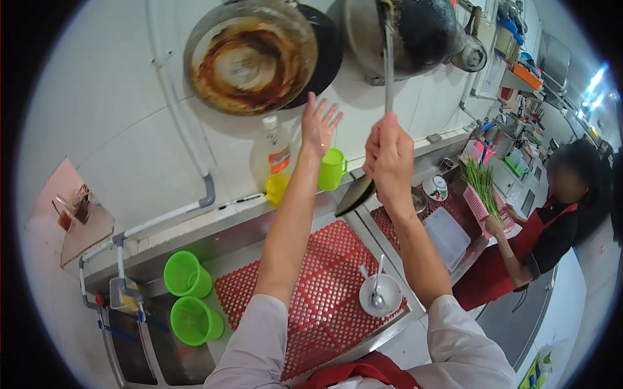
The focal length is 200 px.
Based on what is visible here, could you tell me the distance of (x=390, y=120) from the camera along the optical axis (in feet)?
0.701

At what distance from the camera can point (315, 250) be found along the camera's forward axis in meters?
0.755

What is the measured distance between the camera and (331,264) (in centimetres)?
72.1

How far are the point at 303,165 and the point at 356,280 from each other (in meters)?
0.501

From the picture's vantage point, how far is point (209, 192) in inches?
19.49

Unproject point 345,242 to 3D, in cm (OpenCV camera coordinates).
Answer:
(9.0, 18.1, 77.9)

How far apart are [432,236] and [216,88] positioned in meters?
0.892

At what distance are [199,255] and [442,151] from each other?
4.532 ft

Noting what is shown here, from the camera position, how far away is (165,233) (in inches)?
22.06

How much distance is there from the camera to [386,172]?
221mm

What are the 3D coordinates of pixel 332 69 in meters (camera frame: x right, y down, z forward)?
(0.023, -0.306, 0.408)

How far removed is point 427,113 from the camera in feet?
2.663

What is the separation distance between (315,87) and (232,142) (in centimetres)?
26.0

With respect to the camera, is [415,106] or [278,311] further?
[415,106]

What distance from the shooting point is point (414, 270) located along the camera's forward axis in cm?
29.2

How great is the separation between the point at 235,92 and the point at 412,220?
376mm

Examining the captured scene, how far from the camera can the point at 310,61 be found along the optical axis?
296mm

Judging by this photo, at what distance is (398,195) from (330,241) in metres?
0.578

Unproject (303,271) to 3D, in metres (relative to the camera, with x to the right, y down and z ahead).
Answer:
(-0.072, 0.276, 0.698)
